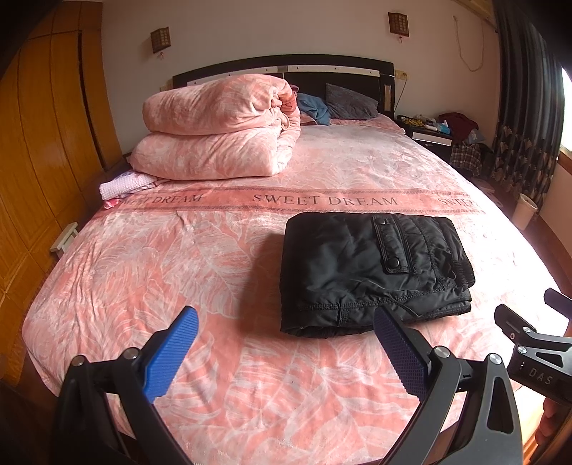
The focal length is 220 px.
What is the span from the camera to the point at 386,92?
1418mm

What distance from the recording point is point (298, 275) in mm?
309

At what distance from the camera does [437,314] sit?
0.27 metres

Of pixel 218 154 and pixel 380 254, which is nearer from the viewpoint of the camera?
pixel 380 254

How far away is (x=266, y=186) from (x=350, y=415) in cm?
61.9

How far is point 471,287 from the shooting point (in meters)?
0.32

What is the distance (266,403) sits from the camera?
23.3 cm

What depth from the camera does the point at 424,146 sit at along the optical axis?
142.8 cm

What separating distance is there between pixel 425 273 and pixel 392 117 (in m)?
1.89

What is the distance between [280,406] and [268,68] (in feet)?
6.58

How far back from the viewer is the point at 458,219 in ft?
1.62

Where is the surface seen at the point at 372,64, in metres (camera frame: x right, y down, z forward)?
(0.736, -1.518, 1.275)

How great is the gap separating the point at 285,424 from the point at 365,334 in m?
0.18

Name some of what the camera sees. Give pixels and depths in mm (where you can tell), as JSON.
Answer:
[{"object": "headboard", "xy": [286, 68], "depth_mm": 1362}, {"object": "small white cloth", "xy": [121, 186], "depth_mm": 690}, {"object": "wooden wardrobe", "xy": [43, 142]}, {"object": "nightstand", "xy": [429, 132], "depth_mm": 1361}, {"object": "folded pink quilt", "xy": [214, 140], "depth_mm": 666}, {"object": "pink bed cover", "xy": [214, 250], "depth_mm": 457}]

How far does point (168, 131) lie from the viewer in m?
0.68

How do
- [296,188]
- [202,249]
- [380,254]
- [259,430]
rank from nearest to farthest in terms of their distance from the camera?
1. [259,430]
2. [380,254]
3. [202,249]
4. [296,188]

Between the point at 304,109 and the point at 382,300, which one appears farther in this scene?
the point at 304,109

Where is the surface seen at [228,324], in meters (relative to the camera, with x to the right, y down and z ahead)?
(-0.092, 0.131, 0.329)
